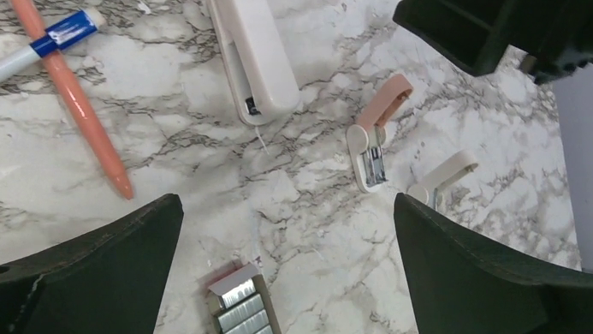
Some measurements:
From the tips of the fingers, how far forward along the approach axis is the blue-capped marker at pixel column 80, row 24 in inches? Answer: Around 4.1 inches to go.
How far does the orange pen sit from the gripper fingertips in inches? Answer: 7.1 inches from the fingertips.
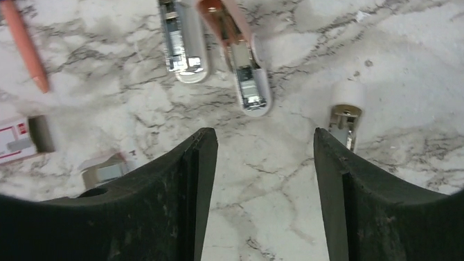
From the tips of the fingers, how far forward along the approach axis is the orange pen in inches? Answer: Around 5.4 inches to go.
